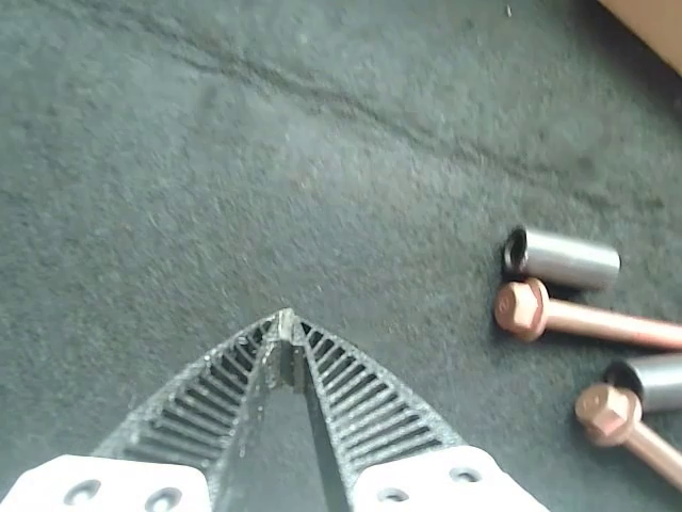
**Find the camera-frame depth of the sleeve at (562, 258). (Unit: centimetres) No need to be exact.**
Looks like 18 centimetres.

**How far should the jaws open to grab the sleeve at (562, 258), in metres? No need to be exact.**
Best guess: 0.02 metres.

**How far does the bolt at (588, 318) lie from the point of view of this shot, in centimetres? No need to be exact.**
I'd estimate 17 centimetres.

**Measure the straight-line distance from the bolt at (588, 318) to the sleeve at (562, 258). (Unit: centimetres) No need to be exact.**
Around 2 centimetres, point to point.

